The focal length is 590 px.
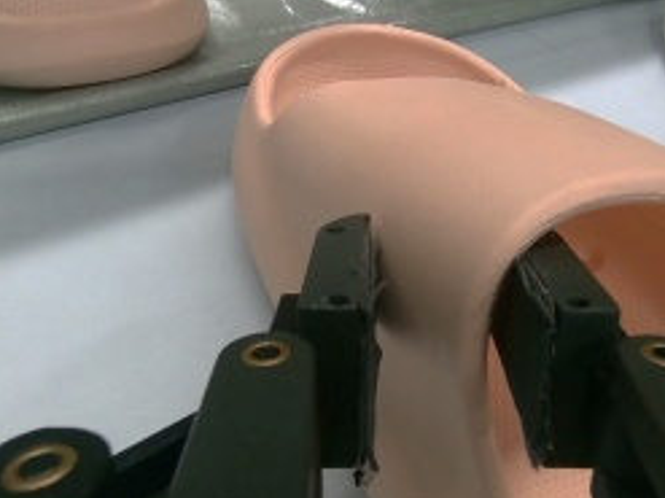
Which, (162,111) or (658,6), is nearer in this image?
(162,111)

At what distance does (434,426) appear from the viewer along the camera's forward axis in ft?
0.311

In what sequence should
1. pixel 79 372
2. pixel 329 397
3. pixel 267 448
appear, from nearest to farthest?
pixel 267 448 < pixel 329 397 < pixel 79 372

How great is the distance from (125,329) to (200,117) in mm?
87

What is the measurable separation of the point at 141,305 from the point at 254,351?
0.097 meters

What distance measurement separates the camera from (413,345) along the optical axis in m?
0.096

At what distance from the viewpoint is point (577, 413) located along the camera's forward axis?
7.6 cm

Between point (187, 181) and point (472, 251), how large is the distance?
12.8 centimetres

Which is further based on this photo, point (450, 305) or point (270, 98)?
point (270, 98)

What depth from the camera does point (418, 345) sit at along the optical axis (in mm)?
95

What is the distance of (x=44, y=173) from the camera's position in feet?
0.628

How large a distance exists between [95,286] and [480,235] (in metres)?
0.119

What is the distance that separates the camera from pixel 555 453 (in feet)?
0.253

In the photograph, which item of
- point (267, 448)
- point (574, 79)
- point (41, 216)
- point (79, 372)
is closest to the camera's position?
point (267, 448)

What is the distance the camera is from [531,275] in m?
0.083

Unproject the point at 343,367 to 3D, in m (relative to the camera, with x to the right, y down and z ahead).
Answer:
(0.002, 0.016, 0.080)

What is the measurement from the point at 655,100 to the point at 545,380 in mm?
225

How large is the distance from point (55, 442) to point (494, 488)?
0.202ft

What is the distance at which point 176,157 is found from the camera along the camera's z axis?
201mm

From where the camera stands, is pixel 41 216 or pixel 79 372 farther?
pixel 41 216

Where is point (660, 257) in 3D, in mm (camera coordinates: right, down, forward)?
(82, 2, 137)

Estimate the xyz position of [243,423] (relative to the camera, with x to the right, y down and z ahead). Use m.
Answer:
(-0.009, 0.019, 0.064)

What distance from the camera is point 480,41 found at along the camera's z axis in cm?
26.4
